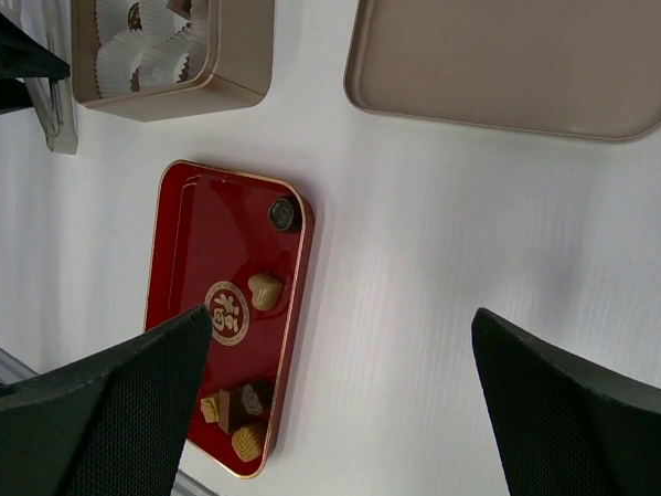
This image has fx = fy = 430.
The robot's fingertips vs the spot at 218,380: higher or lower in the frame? Higher.
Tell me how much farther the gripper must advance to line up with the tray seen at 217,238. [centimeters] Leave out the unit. 17.2
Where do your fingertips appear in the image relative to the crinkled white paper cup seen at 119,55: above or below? Below.
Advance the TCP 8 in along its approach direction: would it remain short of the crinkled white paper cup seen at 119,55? Yes.
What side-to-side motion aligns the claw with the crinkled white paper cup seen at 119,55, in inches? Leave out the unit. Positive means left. +8.1
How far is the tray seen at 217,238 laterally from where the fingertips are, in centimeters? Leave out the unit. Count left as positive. +11.0
